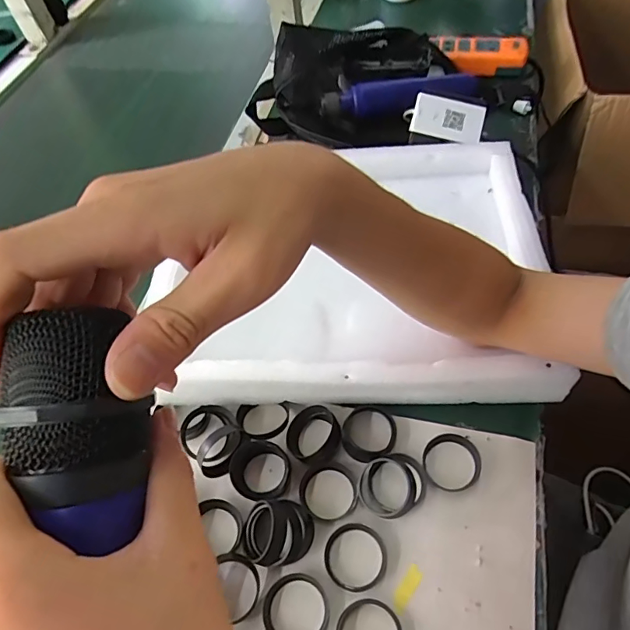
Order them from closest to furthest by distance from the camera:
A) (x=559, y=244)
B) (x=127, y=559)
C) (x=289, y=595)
(x=127, y=559) → (x=289, y=595) → (x=559, y=244)

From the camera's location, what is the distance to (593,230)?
0.722 meters

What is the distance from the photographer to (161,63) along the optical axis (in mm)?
847

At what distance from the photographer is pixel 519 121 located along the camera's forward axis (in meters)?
0.600

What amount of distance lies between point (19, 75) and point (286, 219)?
901 mm

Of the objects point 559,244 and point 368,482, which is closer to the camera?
point 368,482

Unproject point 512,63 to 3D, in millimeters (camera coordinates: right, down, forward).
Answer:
(271, -342, 646)

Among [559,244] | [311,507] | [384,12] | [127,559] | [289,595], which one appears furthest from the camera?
[384,12]

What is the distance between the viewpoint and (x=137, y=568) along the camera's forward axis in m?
0.142

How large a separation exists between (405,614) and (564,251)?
66.6cm

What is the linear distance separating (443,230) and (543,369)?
0.143 meters

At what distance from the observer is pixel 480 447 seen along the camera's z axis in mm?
368

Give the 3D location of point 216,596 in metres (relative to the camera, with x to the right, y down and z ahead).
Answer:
(-0.031, 0.089, 0.149)

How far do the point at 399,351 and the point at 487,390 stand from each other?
77 millimetres

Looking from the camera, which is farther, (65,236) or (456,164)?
(456,164)

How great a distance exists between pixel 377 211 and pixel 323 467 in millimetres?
220

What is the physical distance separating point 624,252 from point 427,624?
0.704 meters

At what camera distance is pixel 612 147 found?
627mm

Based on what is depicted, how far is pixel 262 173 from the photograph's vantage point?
0.598ft

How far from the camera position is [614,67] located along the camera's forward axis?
101.6cm

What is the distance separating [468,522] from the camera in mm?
339

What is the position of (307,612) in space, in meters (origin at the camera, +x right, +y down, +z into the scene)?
(-0.004, 0.204, 0.318)
